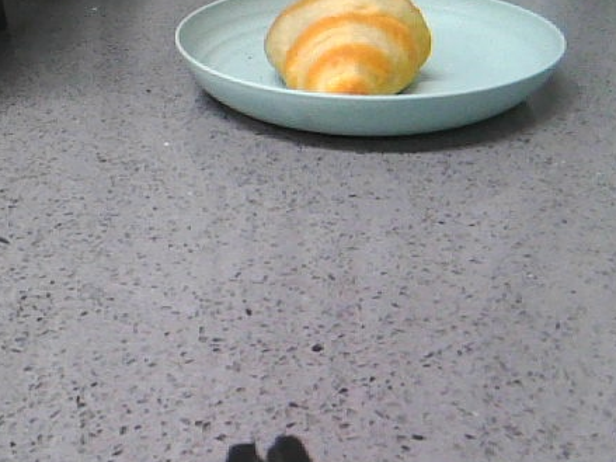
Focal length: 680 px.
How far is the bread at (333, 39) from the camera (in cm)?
34.8
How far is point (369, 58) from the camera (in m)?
0.319
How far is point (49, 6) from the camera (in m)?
0.516
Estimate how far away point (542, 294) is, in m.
0.229
